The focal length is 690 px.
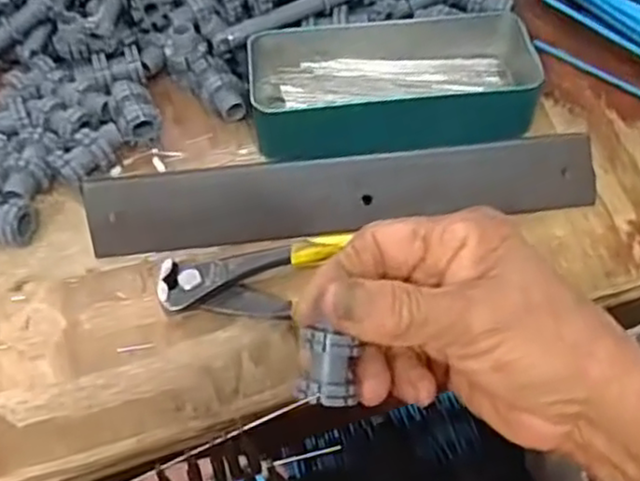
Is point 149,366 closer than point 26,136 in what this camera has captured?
Yes

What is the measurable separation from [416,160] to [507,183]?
0.047 metres

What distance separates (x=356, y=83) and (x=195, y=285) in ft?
0.517

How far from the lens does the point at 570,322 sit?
23.1 centimetres

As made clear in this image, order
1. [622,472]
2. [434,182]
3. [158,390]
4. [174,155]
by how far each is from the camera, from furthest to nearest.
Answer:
[174,155], [434,182], [158,390], [622,472]

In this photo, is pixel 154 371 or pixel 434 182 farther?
pixel 434 182

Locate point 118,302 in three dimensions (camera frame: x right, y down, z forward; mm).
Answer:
(-96, 29, 331)

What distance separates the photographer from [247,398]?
0.971ft

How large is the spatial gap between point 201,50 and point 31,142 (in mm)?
104

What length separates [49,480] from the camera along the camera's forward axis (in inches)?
11.18

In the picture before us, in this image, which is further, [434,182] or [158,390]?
[434,182]

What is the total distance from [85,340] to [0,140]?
12.2 cm

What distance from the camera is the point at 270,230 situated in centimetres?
34.9

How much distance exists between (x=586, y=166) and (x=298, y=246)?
15.1cm

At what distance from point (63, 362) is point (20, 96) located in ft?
0.525

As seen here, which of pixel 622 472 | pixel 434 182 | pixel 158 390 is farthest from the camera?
pixel 434 182

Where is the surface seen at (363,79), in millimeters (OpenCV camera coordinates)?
(25, -93, 399)

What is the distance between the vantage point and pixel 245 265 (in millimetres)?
325

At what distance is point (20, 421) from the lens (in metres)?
0.293

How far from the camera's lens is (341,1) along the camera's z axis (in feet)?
1.280

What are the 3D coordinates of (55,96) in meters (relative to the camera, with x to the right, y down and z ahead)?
(-0.146, -0.079, 0.383)

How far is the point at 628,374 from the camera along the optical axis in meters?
0.228

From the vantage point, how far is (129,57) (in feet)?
1.313
